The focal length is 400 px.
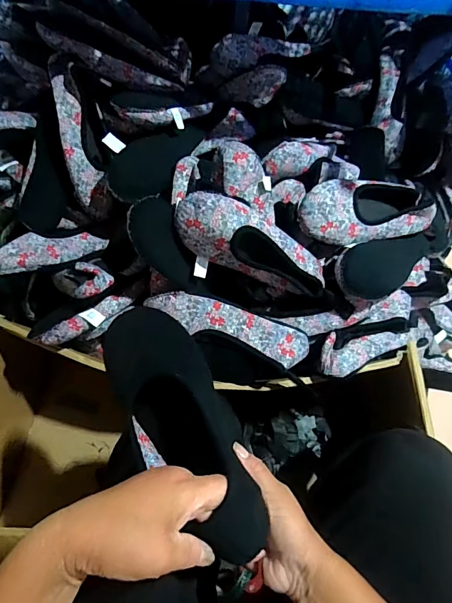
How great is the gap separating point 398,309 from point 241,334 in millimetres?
278

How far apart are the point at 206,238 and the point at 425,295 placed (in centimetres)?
43.7

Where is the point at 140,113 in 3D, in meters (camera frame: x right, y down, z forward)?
(-0.135, -0.298, 0.632)

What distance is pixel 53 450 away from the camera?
82.3cm

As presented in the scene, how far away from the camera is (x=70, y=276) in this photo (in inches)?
23.87

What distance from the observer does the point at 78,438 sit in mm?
836

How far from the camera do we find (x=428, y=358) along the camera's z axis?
0.802 m

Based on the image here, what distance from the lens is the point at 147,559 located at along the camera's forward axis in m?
0.270

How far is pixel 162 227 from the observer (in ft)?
1.925

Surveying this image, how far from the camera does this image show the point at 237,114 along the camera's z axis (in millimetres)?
769

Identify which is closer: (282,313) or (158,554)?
(158,554)

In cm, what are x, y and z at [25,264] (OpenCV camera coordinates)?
(-30.2, -5.6, 60.0)

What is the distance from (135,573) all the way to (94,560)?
1.15 inches

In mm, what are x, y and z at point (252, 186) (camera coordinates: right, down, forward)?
(40, -175, 608)

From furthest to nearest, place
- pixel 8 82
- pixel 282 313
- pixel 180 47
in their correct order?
pixel 180 47 > pixel 8 82 > pixel 282 313

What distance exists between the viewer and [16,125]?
2.157 feet

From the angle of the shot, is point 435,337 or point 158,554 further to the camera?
point 435,337

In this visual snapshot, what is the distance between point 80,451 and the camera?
2.705 ft

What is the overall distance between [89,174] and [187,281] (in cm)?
25.5

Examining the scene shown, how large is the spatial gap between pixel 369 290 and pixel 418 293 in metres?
0.190

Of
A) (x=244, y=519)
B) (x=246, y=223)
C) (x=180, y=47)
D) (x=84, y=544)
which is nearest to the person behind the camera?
(x=84, y=544)

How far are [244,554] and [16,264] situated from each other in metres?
0.497

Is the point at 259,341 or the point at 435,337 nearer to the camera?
the point at 259,341
